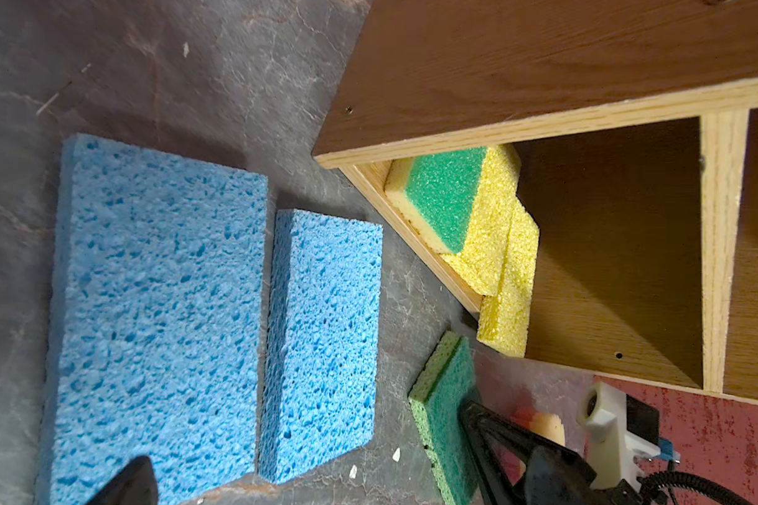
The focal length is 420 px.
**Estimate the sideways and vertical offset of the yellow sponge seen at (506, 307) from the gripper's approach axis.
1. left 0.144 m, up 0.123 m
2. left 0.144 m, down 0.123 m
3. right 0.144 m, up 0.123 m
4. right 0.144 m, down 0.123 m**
4

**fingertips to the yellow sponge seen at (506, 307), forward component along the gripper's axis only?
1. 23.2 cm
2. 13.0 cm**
1

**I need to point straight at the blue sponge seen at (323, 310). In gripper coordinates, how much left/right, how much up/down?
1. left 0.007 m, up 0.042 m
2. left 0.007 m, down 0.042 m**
2

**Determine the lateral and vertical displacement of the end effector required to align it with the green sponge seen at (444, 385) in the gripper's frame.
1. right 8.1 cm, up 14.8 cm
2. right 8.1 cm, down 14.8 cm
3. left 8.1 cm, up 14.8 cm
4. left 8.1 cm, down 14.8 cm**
2

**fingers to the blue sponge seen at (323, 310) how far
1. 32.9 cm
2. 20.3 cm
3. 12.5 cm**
3

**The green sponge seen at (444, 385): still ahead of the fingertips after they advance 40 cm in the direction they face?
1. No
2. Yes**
1

